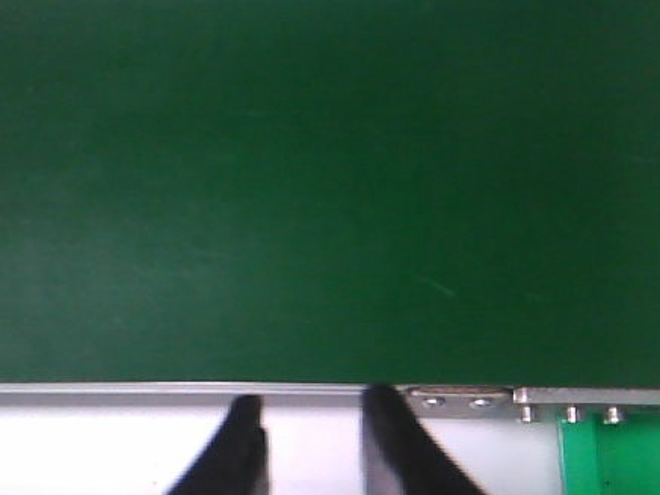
Find the distance between the spot at pixel (626, 405) and the camera.
25 centimetres.
Which one's nearer, the spot at pixel (512, 347) or the spot at pixel (414, 476)?
The spot at pixel (414, 476).
What distance is the spot at pixel (517, 356) from the camera at?
25 centimetres.
Determine whether the spot at pixel (234, 483) or the spot at pixel (249, 127) is closer to the camera.
The spot at pixel (234, 483).
Estimate the real-world distance between the spot at pixel (626, 405) and the spot at pixel (414, 476).
18 centimetres.
For the log: distance between the spot at pixel (234, 483) and the spot at pixel (249, 127)?
20 centimetres.
distance from camera to the spot at pixel (172, 355)?
24 centimetres.
